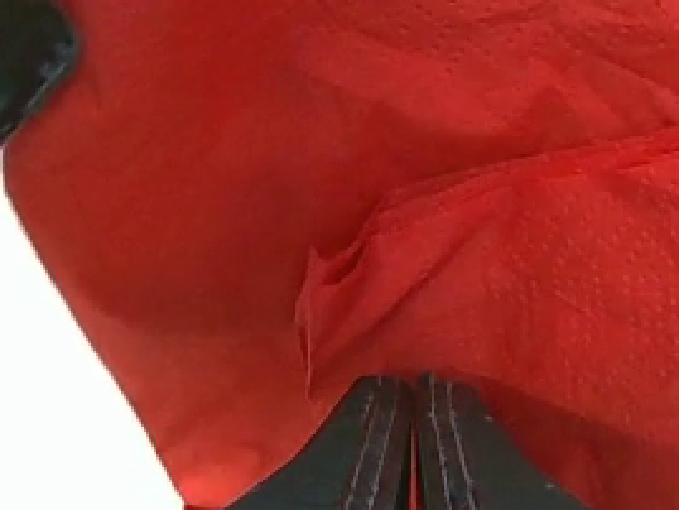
<question>Tell me how far into the scene the surface at (369, 425) sits, measured from the camera. Give it in centimeters. No need to be exact.</question>
<answer>12 centimeters.</answer>
<question>How far would I have to move to get from the surface at (296, 486) to the surface at (369, 425) in a straight line in centimeters? No need to be exact.</question>
<answer>2 centimeters.</answer>
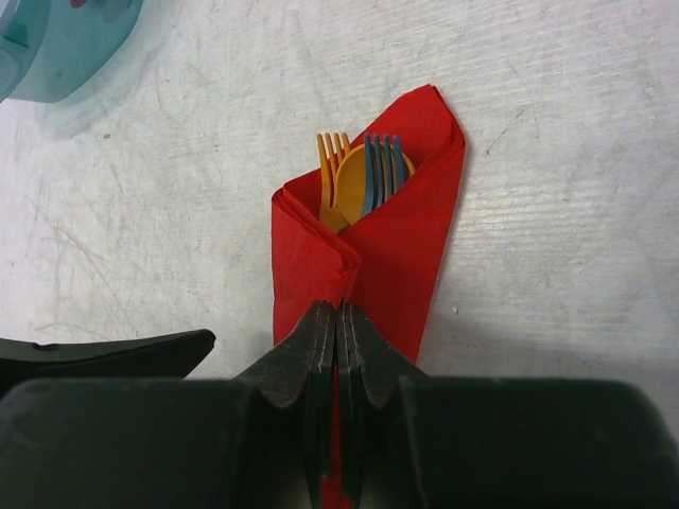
<question>Tell me how far into the scene the surface at (169, 138) sits, measured from the camera. Give it in centimeters. No need to be exact.</question>
<answer>30 centimeters.</answer>
<question>How far would I have to move to get from the surface at (674, 349) to the surface at (169, 138) in a straight line in centimeters? No need to be exact.</question>
<answer>31 centimeters.</answer>
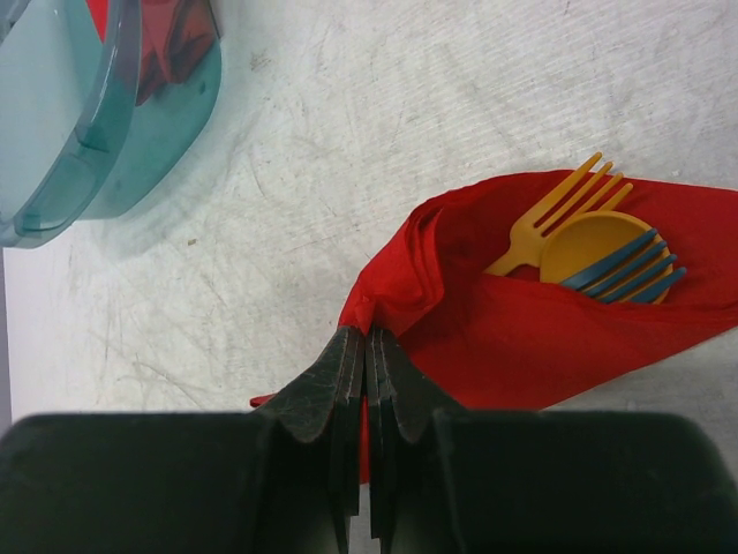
<question>Tell me how far into the scene the surface at (415, 225) sits, measured from the camera. Give it in centimeters. No need to be exact.</question>
<answer>16 centimeters.</answer>
<question>How far would I have to move to get from the surface at (415, 225) to the surface at (419, 245) in a straight line in centimeters? No need to be exact.</question>
<answer>1 centimeter.</answer>
